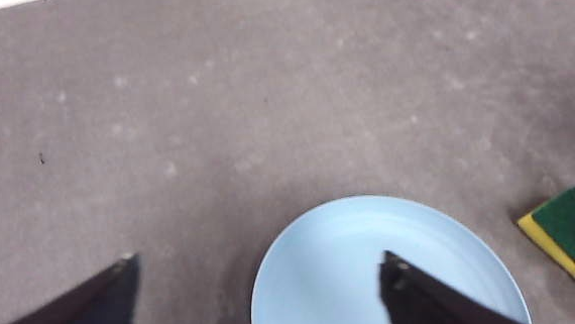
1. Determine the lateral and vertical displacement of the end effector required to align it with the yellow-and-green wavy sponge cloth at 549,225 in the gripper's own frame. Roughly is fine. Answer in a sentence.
The in-plane displacement from the gripper axis to the yellow-and-green wavy sponge cloth at 549,225 amounts to 23 centimeters right and 10 centimeters down.
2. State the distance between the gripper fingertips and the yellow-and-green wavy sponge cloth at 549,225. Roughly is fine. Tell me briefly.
About 33 centimeters from the yellow-and-green wavy sponge cloth at 549,225.
